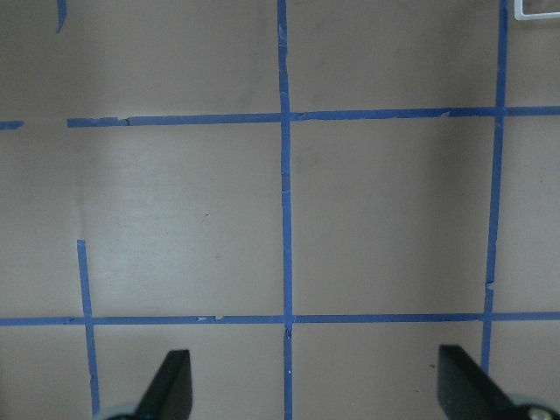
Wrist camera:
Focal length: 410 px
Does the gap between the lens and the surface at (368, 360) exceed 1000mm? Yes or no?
no
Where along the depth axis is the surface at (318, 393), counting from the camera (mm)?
Looks like 509mm.
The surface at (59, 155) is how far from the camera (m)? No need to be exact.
0.47m.
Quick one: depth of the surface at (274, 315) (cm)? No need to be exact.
About 49cm.
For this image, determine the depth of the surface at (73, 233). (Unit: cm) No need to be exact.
I'd estimate 49cm.
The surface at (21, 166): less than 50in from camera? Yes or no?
yes
